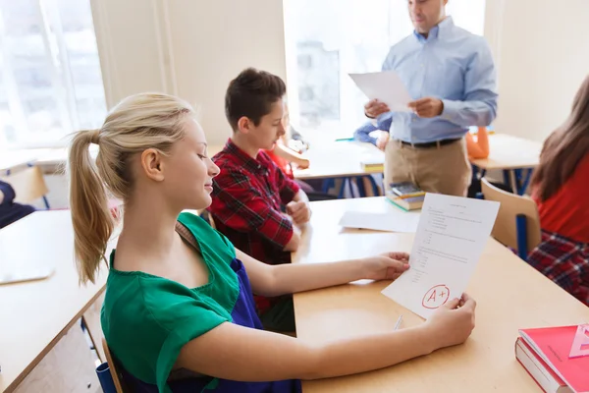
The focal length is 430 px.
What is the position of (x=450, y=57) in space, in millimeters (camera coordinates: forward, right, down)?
(2104, 763, -682)

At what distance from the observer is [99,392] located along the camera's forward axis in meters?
1.65

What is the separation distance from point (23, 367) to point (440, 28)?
2140 millimetres

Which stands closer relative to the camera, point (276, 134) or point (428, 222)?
point (428, 222)

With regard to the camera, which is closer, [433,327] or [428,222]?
[433,327]

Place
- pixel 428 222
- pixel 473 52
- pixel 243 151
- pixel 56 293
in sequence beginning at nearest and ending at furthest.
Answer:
pixel 428 222
pixel 56 293
pixel 243 151
pixel 473 52

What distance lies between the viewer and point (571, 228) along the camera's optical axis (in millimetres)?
1557

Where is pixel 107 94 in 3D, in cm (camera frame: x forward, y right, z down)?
(348, -152, -83)

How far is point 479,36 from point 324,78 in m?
1.68

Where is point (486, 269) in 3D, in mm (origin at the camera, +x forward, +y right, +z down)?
(1178, 527, 201)

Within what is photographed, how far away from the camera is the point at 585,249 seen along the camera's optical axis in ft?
5.06

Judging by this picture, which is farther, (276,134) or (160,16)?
(160,16)

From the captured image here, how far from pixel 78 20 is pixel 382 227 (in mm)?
3204

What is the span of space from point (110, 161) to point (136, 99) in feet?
0.45

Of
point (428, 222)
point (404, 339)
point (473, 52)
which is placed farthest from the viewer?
point (473, 52)

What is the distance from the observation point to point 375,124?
252 centimetres

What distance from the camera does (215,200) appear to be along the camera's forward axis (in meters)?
1.43

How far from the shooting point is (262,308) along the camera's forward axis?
54.9 inches

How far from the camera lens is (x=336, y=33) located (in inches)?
139

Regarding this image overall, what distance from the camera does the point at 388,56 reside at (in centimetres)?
242

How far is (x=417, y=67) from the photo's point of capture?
2.21 metres

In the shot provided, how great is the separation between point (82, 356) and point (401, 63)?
6.67ft

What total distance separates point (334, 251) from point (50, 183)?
3266mm
